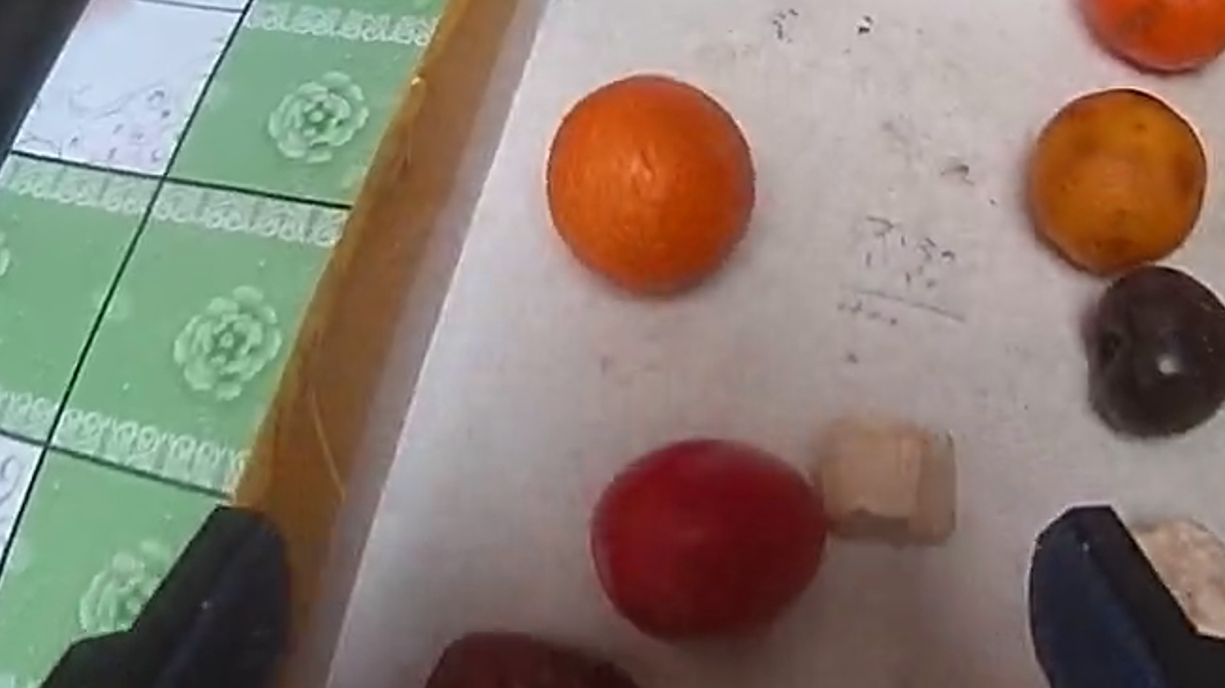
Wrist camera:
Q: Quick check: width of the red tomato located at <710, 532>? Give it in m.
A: 0.032
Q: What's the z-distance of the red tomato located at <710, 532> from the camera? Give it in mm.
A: 149
